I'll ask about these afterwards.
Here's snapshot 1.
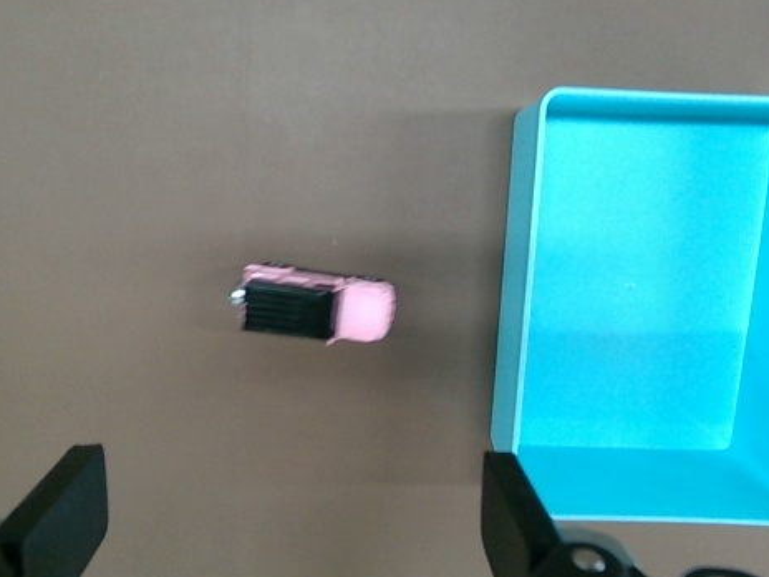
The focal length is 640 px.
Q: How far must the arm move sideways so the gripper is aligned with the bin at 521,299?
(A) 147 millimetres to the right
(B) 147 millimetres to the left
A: (A) 147 millimetres to the right
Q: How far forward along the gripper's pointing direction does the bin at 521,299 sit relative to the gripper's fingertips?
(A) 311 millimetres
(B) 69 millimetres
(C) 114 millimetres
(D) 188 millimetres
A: (A) 311 millimetres
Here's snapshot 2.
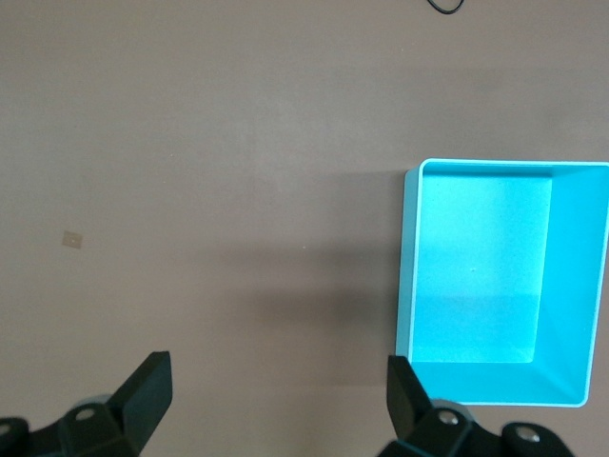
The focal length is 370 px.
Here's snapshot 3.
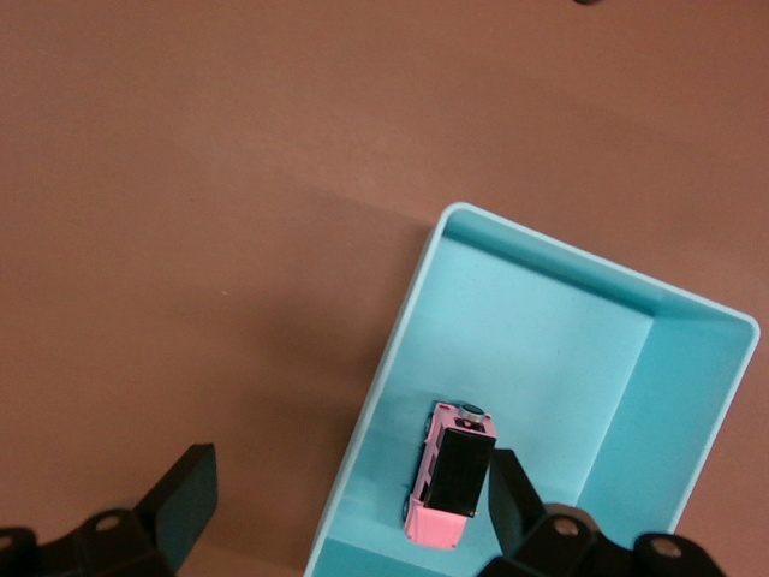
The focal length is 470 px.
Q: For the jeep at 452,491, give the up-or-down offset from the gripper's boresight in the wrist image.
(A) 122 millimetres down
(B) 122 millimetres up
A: (A) 122 millimetres down
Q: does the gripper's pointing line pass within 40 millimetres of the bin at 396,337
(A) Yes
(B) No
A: (A) Yes
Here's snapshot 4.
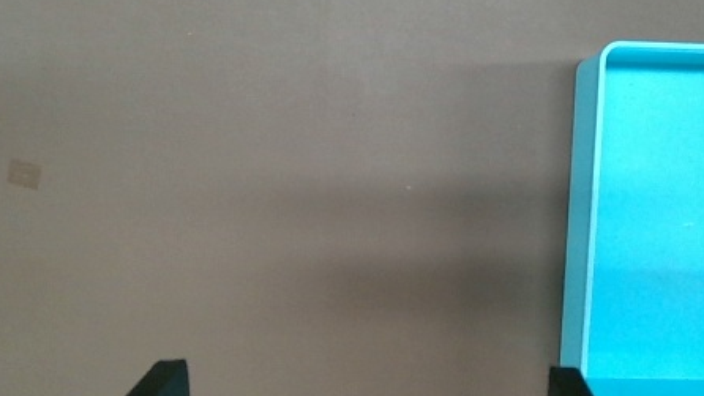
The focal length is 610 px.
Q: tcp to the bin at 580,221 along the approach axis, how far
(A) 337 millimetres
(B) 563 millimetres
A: (A) 337 millimetres
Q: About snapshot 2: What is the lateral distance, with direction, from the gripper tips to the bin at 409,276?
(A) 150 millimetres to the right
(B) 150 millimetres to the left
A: (A) 150 millimetres to the right
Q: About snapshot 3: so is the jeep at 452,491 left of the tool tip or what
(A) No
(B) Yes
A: (A) No
